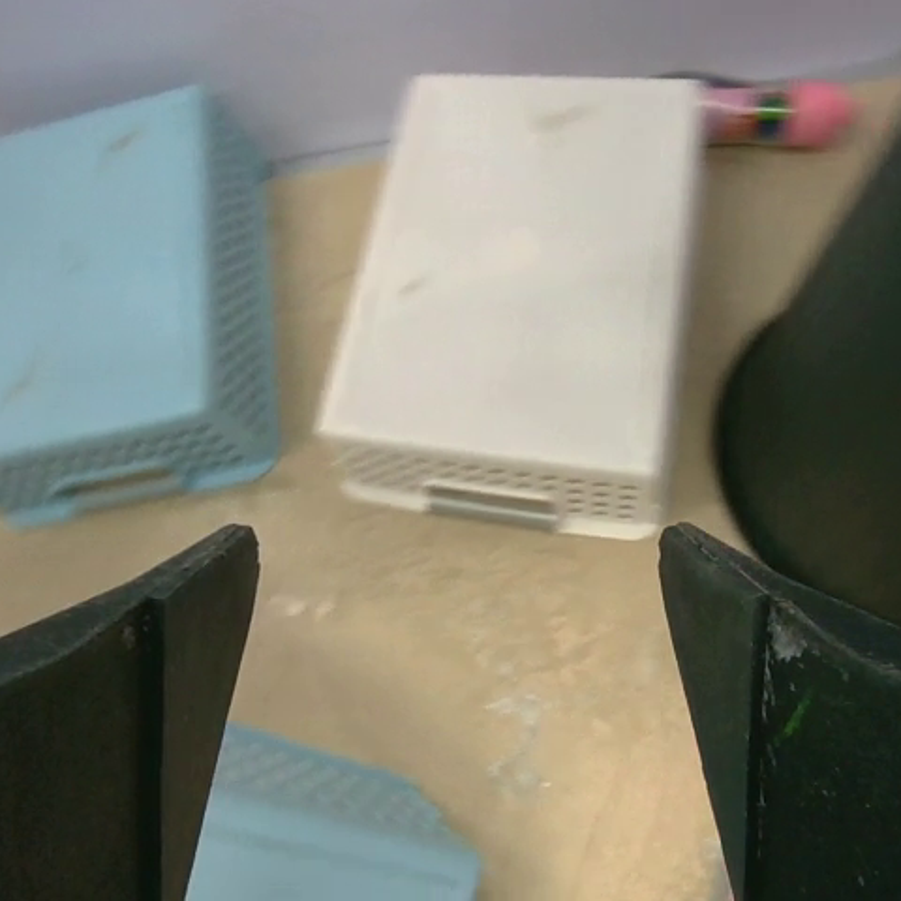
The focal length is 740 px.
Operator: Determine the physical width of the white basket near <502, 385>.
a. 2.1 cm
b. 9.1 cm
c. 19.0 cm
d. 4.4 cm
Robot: c.
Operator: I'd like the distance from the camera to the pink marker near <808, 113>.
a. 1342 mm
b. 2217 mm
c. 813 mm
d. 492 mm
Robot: d.
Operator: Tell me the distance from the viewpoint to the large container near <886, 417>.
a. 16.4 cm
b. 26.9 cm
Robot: b.
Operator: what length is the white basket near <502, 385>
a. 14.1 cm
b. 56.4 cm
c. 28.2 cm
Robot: c.
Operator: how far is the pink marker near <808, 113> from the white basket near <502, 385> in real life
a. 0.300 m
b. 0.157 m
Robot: a.
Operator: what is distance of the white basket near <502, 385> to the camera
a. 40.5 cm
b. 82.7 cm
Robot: a.
